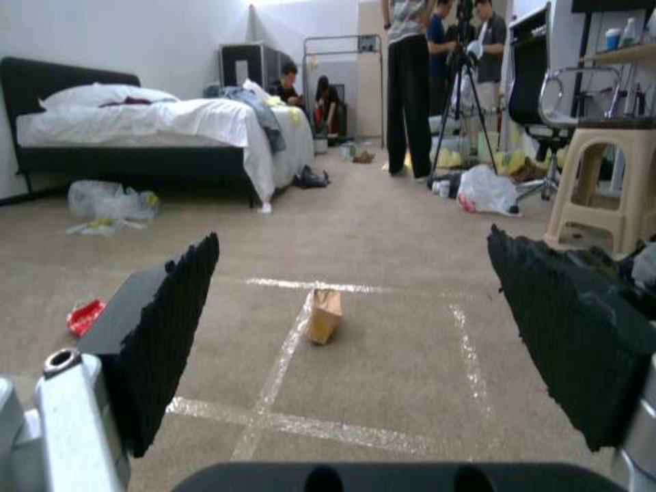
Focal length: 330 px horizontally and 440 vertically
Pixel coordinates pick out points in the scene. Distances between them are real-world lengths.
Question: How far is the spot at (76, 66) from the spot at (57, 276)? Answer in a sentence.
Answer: A string stretched from the spot at (76, 66) to the spot at (57, 276) would measure 7.6 ft.

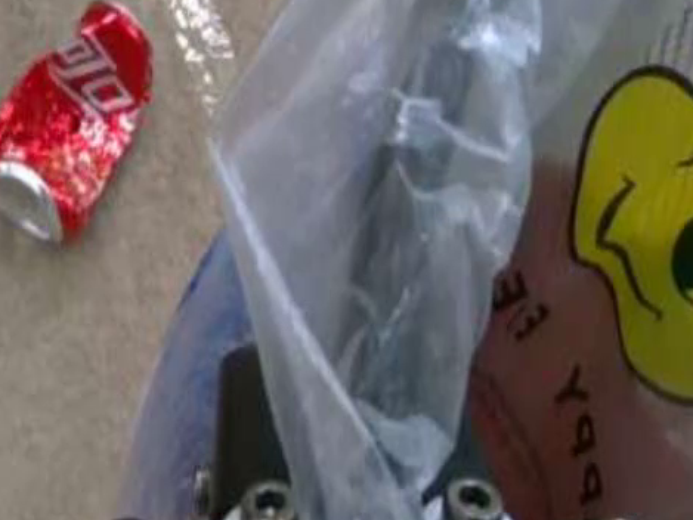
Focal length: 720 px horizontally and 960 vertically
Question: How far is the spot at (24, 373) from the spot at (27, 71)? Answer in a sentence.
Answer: A string stretched from the spot at (24, 373) to the spot at (27, 71) would measure 0.5 ft.

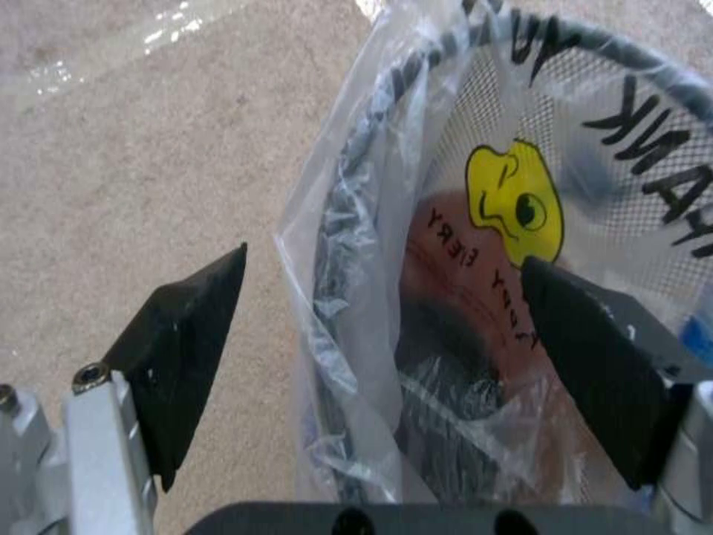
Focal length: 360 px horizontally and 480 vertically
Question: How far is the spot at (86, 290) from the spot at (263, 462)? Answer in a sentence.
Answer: A string stretched from the spot at (86, 290) to the spot at (263, 462) would measure 0.7 ft.

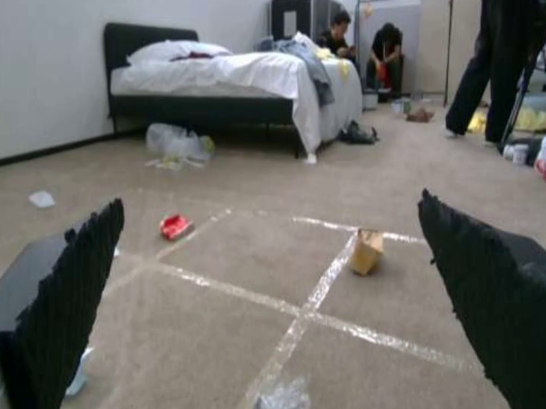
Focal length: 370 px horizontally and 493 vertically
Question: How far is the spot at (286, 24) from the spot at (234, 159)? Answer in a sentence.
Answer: A string stretched from the spot at (286, 24) to the spot at (234, 159) would measure 12.4 ft.

